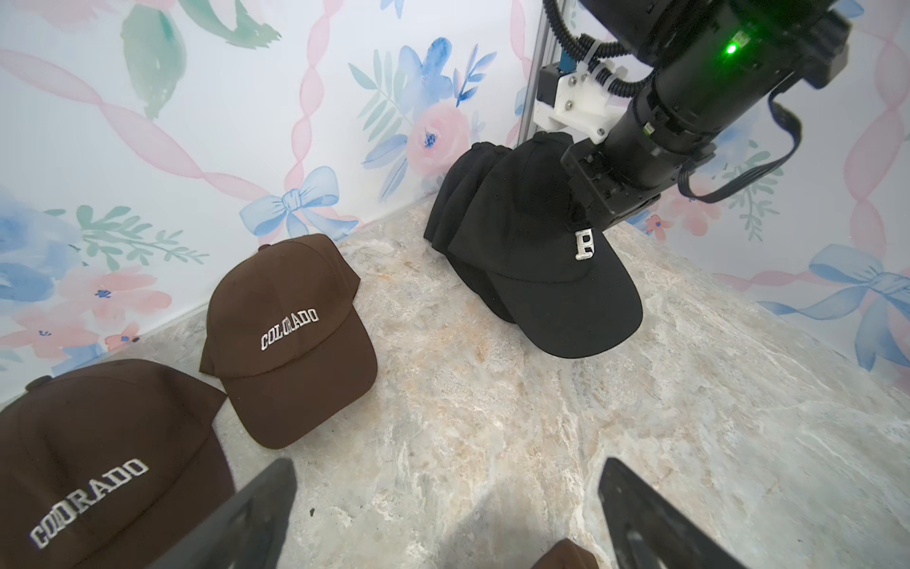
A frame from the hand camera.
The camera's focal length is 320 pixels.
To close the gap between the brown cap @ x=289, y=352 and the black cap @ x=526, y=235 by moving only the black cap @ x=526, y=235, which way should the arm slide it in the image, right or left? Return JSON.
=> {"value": "left"}
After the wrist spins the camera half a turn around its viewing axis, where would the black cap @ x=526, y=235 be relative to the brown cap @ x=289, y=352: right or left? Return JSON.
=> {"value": "left"}
